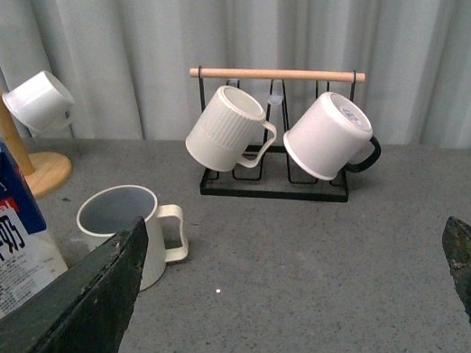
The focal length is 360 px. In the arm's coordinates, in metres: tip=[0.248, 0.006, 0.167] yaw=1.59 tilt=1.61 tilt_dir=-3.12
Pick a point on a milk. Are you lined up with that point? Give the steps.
Milk: at (5, 240)
Going straight down, the gripper lands: below the image
Gap right in the image ≈ -0.233 m
Gap up in the image ≈ 0.157 m
Image right, in the arm's axes = (cos(yaw), sin(yaw)) = (cos(1.59), sin(1.59)) = (-0.019, 1.000)
Image up, in the arm's axes = (-sin(yaw), cos(yaw)) = (-1.000, -0.019)
Move = gap right × image right + gap up × image up = -0.233 × (-0.019, 1.000) + 0.157 × (-1.000, -0.019) = (-0.153, -0.236) m
Goal = tip + move = (0.248, 0.006) + (-0.153, -0.236) = (0.095, -0.230) m
Distance to move = √((-0.153)² + (-0.236)²) = 0.281 m
Lined up (within 0.02 m)? 0.281 ≥ 0.02, so no
